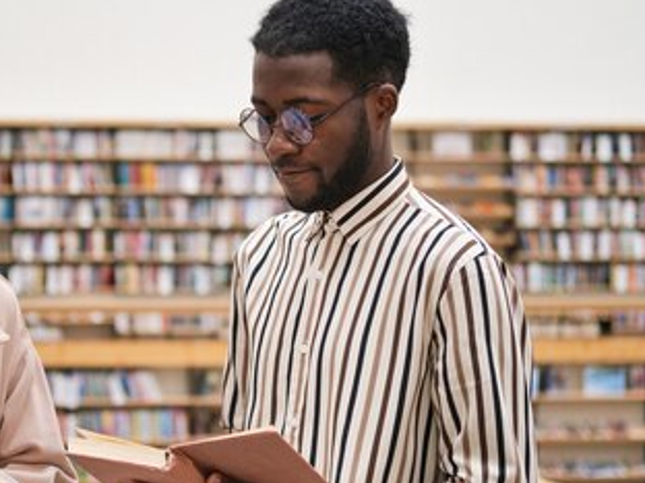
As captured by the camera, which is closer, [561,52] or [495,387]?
[495,387]

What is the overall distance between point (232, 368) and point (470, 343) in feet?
1.65

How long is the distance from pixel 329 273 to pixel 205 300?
679 cm

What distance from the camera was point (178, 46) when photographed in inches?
362

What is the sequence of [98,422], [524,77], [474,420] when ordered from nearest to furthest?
1. [474,420]
2. [98,422]
3. [524,77]

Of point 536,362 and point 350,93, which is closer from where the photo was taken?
point 350,93

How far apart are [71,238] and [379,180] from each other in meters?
7.26

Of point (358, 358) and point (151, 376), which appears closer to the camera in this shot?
point (358, 358)

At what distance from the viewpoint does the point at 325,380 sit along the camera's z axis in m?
1.68

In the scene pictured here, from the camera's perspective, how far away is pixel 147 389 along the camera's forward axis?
8250mm

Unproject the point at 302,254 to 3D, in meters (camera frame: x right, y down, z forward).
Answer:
(-0.03, 0.02, 1.80)

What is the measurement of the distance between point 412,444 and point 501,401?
15 centimetres

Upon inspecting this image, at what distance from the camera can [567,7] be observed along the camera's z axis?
973 cm

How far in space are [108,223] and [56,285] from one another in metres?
0.56

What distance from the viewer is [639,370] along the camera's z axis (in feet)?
29.6

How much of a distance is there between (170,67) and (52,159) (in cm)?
115

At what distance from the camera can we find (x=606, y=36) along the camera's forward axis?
384 inches

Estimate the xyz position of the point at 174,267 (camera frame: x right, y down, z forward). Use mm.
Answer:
(-1044, 183, 8930)

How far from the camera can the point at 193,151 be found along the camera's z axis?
889 centimetres

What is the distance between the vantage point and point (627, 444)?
9201 millimetres

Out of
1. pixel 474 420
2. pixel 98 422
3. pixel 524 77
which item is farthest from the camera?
pixel 524 77

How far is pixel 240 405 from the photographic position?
1955mm

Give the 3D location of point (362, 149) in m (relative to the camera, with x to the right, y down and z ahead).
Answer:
(0.05, -0.12, 1.68)
